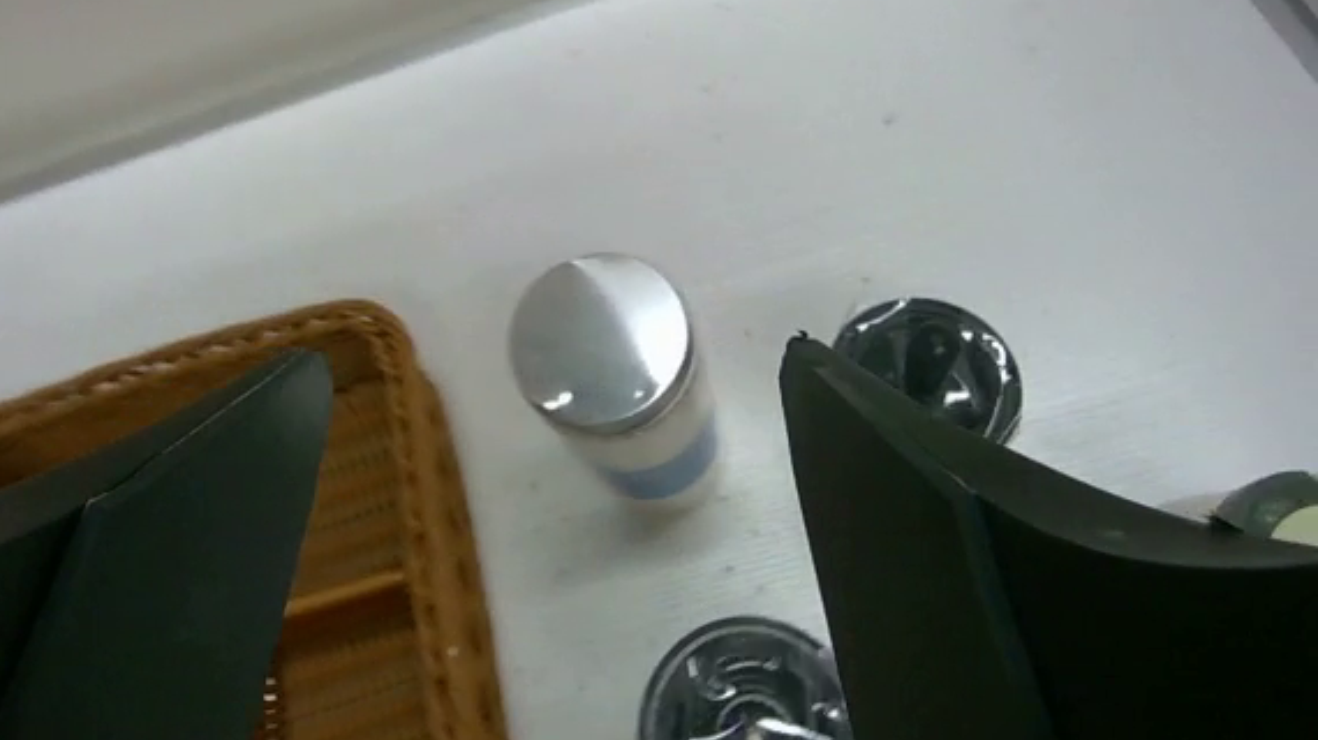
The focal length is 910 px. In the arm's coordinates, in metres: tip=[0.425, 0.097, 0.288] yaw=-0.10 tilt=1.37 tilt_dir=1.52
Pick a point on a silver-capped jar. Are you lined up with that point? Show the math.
Silver-capped jar: at (606, 361)
Going straight down, the gripper lands at: (721, 587)
Offset right in the image ≈ -0.016 m
Offset up in the image ≈ 0.048 m
Image right, in the arm's axes = (cos(yaw), sin(yaw)) = (cos(-0.10), sin(-0.10)) = (0.995, -0.100)
Image up, in the arm's axes = (-sin(yaw), cos(yaw)) = (0.100, 0.995)
Move = offset right × image right + offset up × image up = -0.016 × (0.995, -0.100) + 0.048 × (0.100, 0.995) = (-0.011, 0.049) m
New position = tip + move = (0.425, 0.097) + (-0.011, 0.049) = (0.414, 0.146) m
Distance to move = √((-0.011)² + 0.049²) = 0.050 m
Lined up (within 0.02 m)? 0.050 ≥ 0.02, so no
